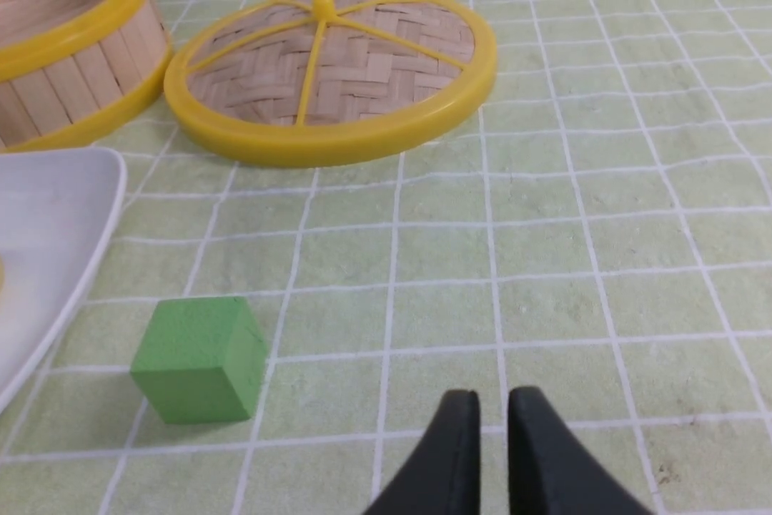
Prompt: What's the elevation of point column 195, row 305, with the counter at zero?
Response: Approx. 3.6 cm.

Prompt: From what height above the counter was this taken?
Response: Approx. 21.8 cm.

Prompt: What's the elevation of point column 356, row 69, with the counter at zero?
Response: Approx. 2.7 cm.

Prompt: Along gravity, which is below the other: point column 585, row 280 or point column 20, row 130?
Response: Point column 585, row 280.

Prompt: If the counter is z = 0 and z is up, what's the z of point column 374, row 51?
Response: Approx. 3.0 cm.

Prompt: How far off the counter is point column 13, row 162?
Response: Approx. 2.1 cm.

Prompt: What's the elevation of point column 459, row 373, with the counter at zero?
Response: Approx. 0.0 cm.

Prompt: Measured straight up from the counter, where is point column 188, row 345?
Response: Approx. 3.5 cm.

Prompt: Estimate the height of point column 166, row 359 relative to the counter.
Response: Approx. 3.5 cm.

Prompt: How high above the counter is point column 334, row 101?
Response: Approx. 2.2 cm.

